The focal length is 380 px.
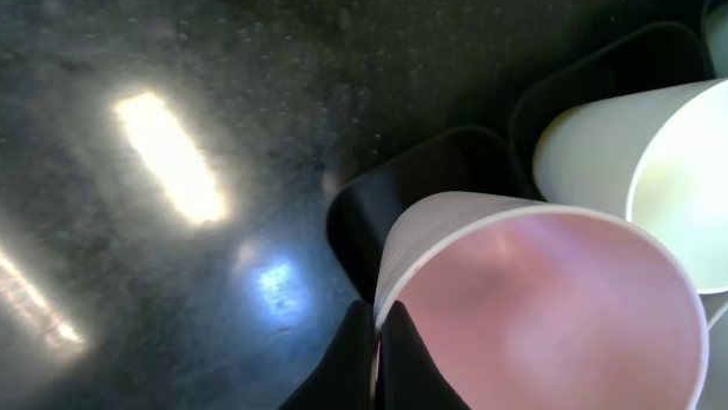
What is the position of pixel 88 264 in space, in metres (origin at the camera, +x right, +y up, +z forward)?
(-0.142, -0.031, 0.192)

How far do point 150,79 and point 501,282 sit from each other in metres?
0.181

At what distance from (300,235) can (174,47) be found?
109 mm

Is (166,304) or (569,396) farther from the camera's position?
(166,304)

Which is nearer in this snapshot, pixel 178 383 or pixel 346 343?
pixel 346 343

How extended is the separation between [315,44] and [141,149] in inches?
3.89

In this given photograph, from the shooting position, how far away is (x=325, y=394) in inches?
2.42

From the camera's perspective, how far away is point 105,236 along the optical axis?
0.191 m

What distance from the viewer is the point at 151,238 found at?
194 millimetres

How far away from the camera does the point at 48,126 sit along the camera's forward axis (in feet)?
0.574

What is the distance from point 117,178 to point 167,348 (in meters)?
0.097

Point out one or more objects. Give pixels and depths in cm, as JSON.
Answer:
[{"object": "pink cup", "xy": [541, 313], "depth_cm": 13.1}]

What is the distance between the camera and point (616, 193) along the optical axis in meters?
0.131

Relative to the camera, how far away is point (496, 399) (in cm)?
12.3

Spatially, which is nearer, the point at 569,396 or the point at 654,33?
the point at 569,396

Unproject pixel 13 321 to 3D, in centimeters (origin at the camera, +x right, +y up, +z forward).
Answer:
(-18.1, -6.0, 19.1)

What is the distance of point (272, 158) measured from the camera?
19.4 centimetres

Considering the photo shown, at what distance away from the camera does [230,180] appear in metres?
0.194
